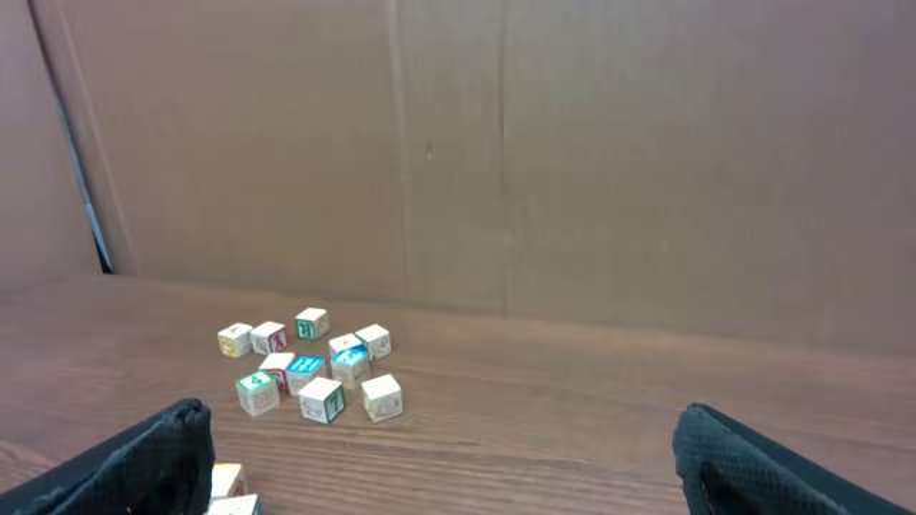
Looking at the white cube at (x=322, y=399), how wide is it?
1.7 inches
